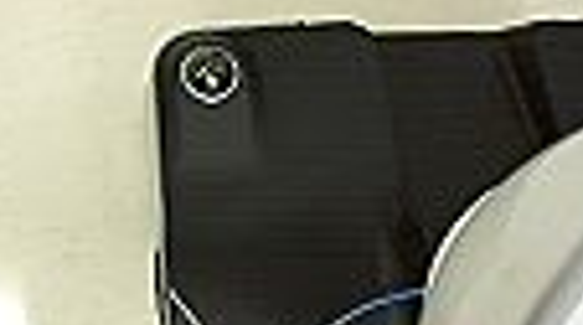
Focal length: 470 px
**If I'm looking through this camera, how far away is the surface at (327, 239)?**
42.3 cm

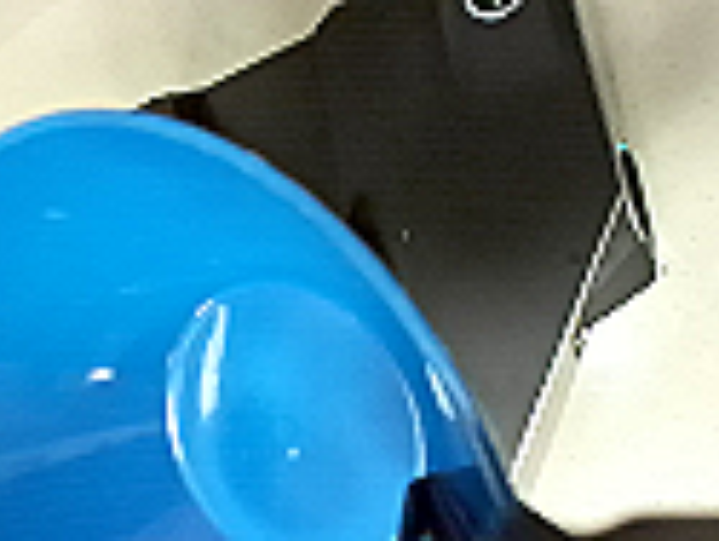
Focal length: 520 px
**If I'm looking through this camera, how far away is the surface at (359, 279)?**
15.3 cm

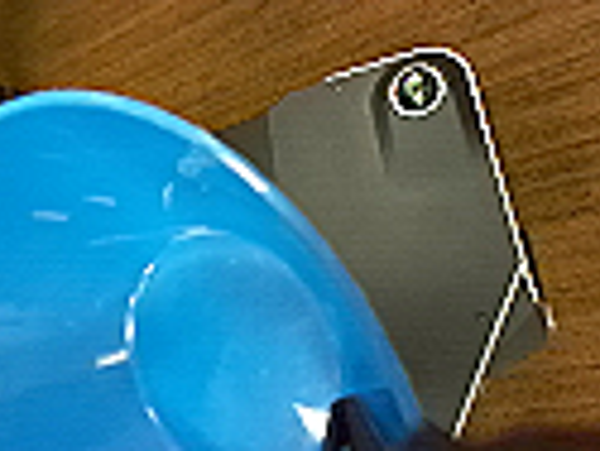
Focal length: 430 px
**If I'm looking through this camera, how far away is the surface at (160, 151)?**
13.1 cm

